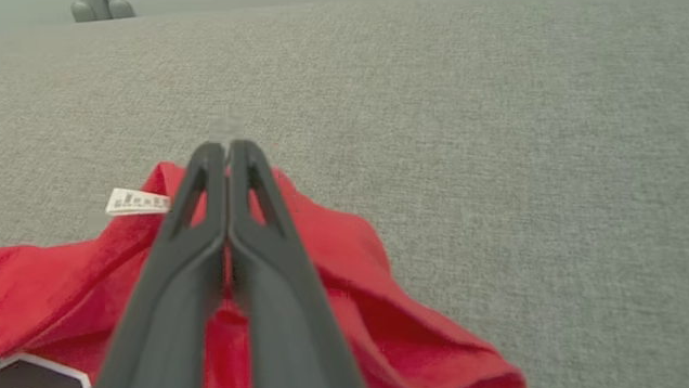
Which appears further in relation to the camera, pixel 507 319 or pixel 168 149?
pixel 168 149

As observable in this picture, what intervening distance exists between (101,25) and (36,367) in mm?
326

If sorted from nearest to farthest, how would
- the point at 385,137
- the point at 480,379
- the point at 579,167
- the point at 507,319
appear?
the point at 480,379 < the point at 507,319 < the point at 579,167 < the point at 385,137

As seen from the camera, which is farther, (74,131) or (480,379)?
(74,131)

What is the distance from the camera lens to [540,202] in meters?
0.225

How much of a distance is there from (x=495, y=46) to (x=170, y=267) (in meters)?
0.268

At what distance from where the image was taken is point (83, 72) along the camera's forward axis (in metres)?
0.336

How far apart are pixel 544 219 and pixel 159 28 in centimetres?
29.9

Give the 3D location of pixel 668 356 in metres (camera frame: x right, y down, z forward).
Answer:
(0.091, 0.045, 0.186)

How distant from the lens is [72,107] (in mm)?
300

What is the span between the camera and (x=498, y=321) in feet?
0.637

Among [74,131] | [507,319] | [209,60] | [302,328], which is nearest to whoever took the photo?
[302,328]

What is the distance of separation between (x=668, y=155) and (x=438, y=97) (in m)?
0.091

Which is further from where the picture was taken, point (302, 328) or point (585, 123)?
point (585, 123)

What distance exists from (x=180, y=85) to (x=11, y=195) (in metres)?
0.116

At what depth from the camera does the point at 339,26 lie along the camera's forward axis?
0.344 meters

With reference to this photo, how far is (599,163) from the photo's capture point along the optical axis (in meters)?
0.237

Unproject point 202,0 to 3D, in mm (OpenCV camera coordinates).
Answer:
(-188, -263, 683)

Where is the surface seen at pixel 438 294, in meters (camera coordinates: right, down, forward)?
(0.030, 0.033, 0.201)

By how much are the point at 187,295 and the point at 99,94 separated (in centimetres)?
28.1

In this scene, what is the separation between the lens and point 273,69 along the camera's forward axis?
0.308 m

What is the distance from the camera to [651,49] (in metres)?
0.289

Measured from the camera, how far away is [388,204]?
22.9cm
